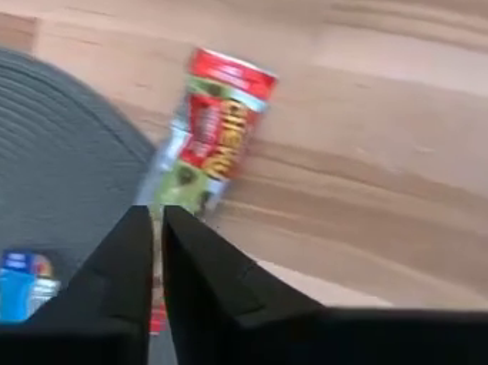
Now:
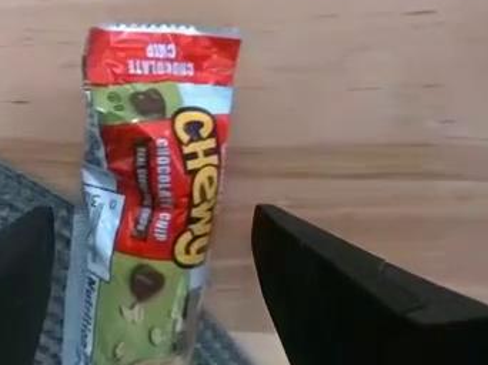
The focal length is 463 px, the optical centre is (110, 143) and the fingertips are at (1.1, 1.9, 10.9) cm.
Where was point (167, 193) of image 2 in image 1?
[210, 134]
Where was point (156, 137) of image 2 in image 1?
[212, 105]
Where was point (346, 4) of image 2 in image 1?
[322, 73]
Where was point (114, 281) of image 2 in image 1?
[172, 172]
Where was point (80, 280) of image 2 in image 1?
[155, 171]
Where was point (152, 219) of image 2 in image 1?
[198, 146]
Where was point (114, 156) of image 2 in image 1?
[191, 109]
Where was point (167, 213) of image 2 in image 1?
[207, 145]
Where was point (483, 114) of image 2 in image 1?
[385, 149]
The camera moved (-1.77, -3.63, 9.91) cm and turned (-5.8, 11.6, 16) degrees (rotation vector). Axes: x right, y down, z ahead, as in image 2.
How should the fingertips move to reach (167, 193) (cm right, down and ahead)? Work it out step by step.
Match in image 1: (210, 134)
Lens distortion: small
With the camera's turn undone = (210, 134) rotated by (5.8, -11.6, -16) degrees = (104, 74)
Disparity in y = 74 - 193 = -119 px
Pixels from centre = 74 - 143 = -69 px
Depth = (focal length × move down - pixels from centre × move ahead) / disparity = (463 × (-3.63) - (-69) × 9.91) / (-119) = (-1680.69 - (-683.79)) / (-119) = -996.9 / (-119) = 8.4 cm
Right of the camera = (x - centre x) × depth / focal length = (167 - 110) × 8.4 / 463 = 1.0 cm
Down from the camera = (y - centre y) × depth / focal length = (193 - 143) × 8.4 / 463 = 0.9 cm
From the fingertips = (right, down, depth) - fingertips = (1.0, 0.9, 8.4) - (1.1, 1.9, 10.9) = (-0.1, -1.0, -2.5) cm
Would closing now pinch that exact spot? maybe
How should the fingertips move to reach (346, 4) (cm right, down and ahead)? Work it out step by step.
Match in image 1: (322, 73)
Lens distortion: small
With the camera's turn undone = (322, 73) rotated by (5.8, -11.6, -16) degrees = (190, -11)
Disparity in x = 190 - 346 = -156 px
Pixels from centre = 190 - 110 = 80 px
Depth = (focal length × move right - pixels from centre × move ahead) / disparity = (463 × (-1.77) - 80 × 9.91) / (-156) = (-819.51 - 792.8) / (-156) = -1612.31 / (-156) = 10.3 cm
Right of the camera = (x - centre x) × depth / focal length = (346 - 110) × 10.3 / 463 = 5.3 cm
Down from the camera = (y - centre y) × depth / focal length = (4 - 143) × 10.3 / 463 = -3.1 cm
From the fingertips = (right, down, depth) - fingertips = (5.3, -3.1, 10.3) - (1.1, 1.9, 10.9) = (4.2, -5.0, -0.6) cm
Would closing now pinch that exact spot? no
